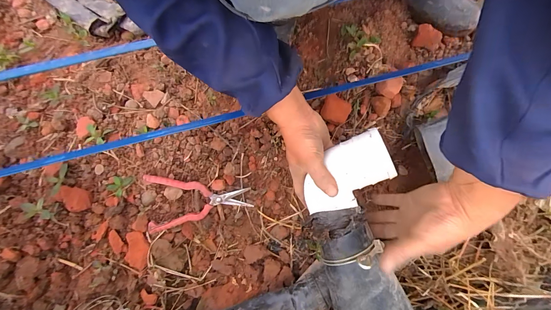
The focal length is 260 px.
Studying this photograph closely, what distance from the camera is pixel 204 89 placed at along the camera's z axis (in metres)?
0.512

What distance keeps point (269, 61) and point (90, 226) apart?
0.427 meters

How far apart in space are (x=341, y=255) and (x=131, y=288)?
1.243 feet

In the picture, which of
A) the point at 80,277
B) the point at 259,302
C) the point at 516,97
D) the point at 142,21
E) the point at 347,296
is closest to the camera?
the point at 516,97

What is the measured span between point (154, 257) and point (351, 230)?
13.84 inches

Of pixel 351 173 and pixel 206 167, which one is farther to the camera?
pixel 206 167

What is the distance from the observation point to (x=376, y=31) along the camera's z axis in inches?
20.89

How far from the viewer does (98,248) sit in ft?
1.539

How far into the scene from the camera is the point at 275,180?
488 mm

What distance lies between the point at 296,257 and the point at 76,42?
25.62 inches

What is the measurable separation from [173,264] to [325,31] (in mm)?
530

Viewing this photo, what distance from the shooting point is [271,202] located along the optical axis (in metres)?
0.489

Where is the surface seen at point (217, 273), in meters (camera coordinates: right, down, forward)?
(-0.107, 0.218, 0.484)

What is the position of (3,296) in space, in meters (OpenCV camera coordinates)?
(-0.457, 0.239, 0.444)

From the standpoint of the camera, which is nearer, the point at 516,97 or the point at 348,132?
the point at 516,97

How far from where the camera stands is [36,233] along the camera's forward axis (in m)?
0.463

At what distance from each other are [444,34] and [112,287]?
2.546 feet

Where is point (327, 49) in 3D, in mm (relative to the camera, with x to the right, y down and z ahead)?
(104, -209, 523)

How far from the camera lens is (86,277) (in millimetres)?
466

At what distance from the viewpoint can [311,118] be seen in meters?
0.371

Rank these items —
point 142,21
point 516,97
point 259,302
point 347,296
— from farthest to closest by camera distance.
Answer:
point 259,302 → point 347,296 → point 142,21 → point 516,97

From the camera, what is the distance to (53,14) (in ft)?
2.098

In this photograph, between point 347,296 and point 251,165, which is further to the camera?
point 251,165
